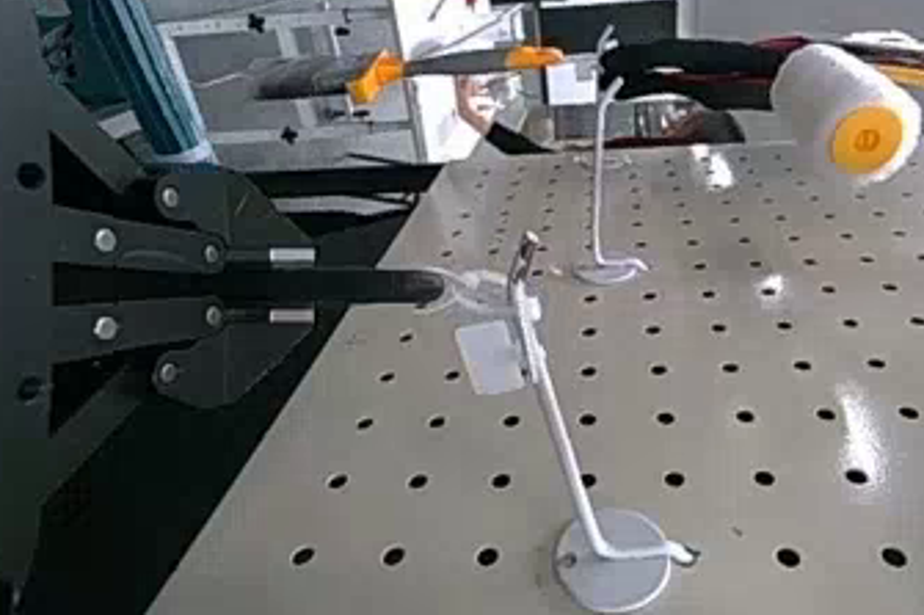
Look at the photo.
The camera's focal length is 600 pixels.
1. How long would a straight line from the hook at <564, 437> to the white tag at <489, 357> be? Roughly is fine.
roughly 3 cm
